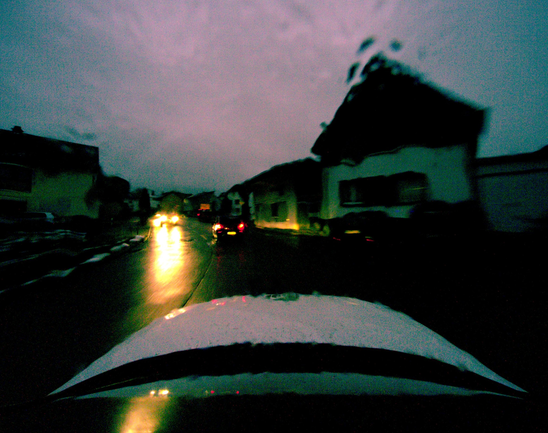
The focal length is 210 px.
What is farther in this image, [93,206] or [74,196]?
[93,206]

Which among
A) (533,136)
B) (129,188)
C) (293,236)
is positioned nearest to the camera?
(533,136)

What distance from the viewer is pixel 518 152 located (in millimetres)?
7701

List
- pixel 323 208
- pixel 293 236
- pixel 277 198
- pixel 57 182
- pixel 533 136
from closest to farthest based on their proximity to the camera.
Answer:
pixel 533 136 < pixel 323 208 < pixel 293 236 < pixel 277 198 < pixel 57 182

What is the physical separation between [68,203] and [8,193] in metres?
3.60

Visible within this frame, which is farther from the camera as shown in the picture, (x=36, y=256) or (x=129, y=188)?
(x=129, y=188)

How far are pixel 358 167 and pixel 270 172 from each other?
20.1ft

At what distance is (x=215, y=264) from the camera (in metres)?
6.94

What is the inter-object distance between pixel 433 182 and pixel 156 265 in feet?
38.5

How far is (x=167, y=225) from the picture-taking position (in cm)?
2559

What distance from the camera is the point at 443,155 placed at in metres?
9.25

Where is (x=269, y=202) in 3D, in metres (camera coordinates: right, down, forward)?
(-0.39, -1.29, 19.85)

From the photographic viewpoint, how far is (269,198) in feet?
66.9

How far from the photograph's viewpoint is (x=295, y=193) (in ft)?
52.0

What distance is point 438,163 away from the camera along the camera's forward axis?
9.33 m

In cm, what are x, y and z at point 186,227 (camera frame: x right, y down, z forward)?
(-1829, 234, 4493)

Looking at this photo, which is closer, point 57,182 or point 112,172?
point 57,182

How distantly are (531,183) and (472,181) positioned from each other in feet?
5.40

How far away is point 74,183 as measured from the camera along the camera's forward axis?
68.1 ft

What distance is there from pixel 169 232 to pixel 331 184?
2082 centimetres

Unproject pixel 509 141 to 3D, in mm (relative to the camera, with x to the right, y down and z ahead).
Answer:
(9002, -2817, 7837)

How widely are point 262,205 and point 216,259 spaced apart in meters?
14.9

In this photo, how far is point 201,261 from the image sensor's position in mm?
7132
